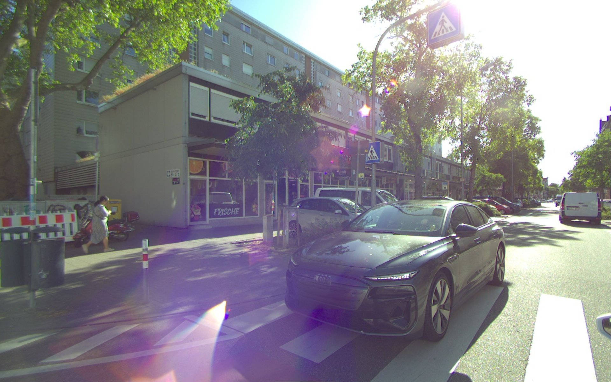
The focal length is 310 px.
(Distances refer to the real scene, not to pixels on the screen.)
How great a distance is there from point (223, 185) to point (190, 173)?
542cm

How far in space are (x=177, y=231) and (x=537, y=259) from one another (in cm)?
1189

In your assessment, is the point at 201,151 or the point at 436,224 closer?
the point at 436,224

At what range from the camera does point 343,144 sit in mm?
24681

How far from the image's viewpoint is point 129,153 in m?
17.2

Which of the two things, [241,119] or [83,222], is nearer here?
[83,222]

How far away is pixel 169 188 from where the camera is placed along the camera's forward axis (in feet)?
47.4

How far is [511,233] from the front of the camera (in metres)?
12.7

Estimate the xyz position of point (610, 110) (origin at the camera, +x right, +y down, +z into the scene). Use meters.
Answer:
(53.73, -14.10, 55.69)

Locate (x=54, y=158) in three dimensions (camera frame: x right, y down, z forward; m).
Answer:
(-21.21, -2.80, 26.20)

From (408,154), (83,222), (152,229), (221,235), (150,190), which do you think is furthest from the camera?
(408,154)

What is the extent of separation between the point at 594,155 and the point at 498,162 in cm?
2493

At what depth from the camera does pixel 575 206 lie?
18.3 metres

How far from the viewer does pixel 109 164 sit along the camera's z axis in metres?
18.8

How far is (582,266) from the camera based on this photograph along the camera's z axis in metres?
6.80

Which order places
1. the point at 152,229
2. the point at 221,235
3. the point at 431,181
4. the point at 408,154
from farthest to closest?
1. the point at 431,181
2. the point at 408,154
3. the point at 152,229
4. the point at 221,235

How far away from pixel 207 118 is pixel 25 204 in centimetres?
1131

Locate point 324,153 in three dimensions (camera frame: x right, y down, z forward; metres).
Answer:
(0.49, -1.14, 9.42)

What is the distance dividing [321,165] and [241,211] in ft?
26.9

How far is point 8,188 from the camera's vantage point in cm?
1534

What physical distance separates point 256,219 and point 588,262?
1377cm

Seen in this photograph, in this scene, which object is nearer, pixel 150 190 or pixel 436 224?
pixel 436 224

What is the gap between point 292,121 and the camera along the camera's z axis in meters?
9.11
